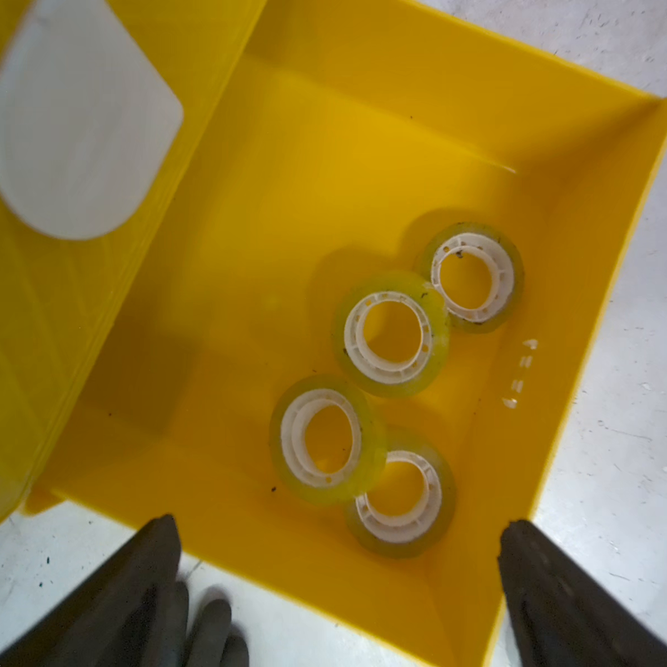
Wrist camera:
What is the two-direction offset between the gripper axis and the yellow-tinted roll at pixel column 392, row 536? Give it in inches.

Go 0.8 in to the right and 2.2 in down.

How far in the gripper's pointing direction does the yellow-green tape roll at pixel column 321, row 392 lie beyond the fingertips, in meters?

It's 0.065 m.

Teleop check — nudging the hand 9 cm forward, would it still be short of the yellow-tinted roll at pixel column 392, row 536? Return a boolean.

False

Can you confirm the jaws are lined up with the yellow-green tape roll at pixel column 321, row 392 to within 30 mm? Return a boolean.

True

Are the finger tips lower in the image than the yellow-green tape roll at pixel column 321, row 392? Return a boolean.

True.

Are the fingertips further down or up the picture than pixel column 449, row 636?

The fingertips are further up in the picture.

